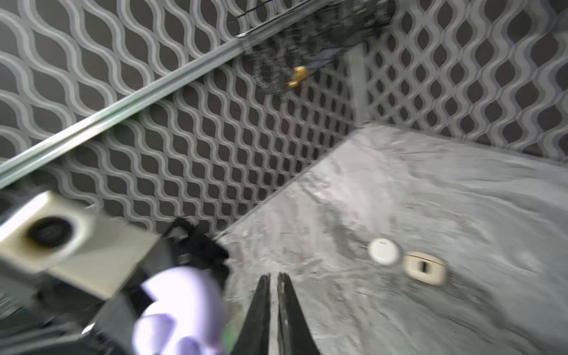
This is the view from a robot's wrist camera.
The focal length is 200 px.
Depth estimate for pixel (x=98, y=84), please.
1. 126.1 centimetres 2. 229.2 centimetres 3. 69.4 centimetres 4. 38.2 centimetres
4
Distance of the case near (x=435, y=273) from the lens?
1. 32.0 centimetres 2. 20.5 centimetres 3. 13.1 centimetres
1
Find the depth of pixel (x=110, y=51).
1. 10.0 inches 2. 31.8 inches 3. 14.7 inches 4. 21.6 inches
3
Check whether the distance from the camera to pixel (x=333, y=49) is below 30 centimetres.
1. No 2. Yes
1
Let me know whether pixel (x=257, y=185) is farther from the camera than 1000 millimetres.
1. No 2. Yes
1
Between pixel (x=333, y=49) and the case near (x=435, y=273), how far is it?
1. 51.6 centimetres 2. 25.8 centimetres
1
